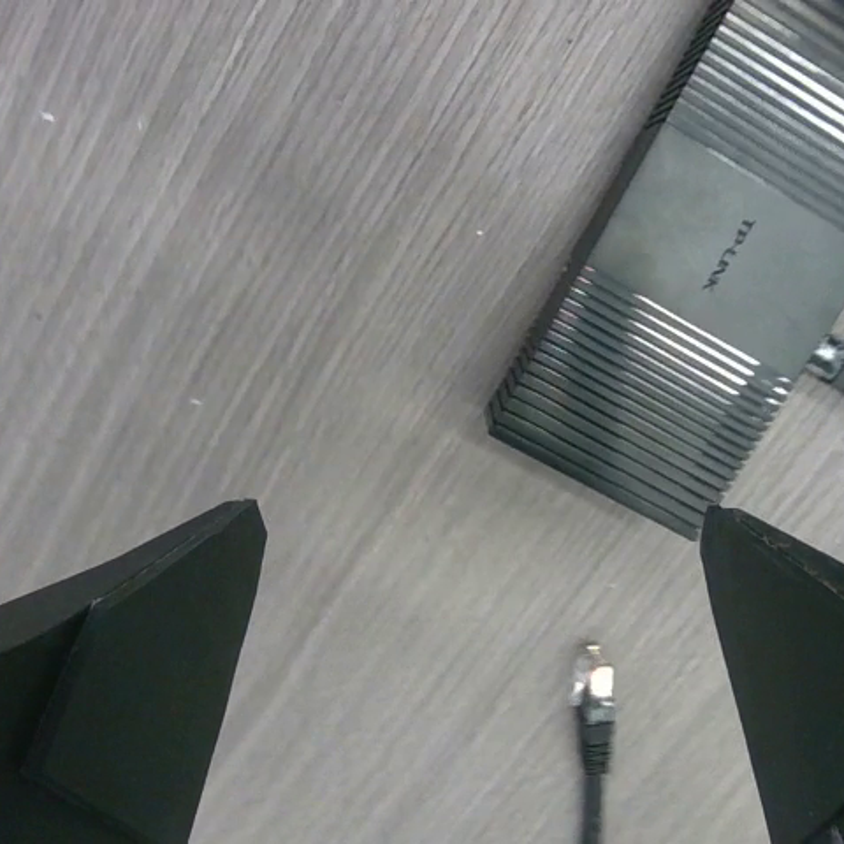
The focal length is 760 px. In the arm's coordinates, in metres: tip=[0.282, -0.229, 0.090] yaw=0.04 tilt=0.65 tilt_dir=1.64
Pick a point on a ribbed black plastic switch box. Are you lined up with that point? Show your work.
Ribbed black plastic switch box: pixel (822, 92)
Spot straight below the gripper: (485, 440)
Error right in the image ≈ 0.081 m
Error up in the image ≈ 0.088 m
Image right, in the arm's axes = (cos(yaw), sin(yaw)) = (cos(0.04), sin(0.04)) = (0.999, 0.040)
Image up, in the arm's axes = (-sin(yaw), cos(yaw)) = (-0.040, 0.999)
Move = error right × image right + error up × image up = 0.081 × (0.999, 0.040) + 0.088 × (-0.040, 0.999) = (0.077, 0.091) m
Goal = tip + move = (0.282, -0.229) + (0.077, 0.091) = (0.359, -0.138) m
Distance to move = √(0.077² + 0.091²) = 0.119 m
Lined up (within 0.02 m)? 0.119 ≥ 0.02, so no
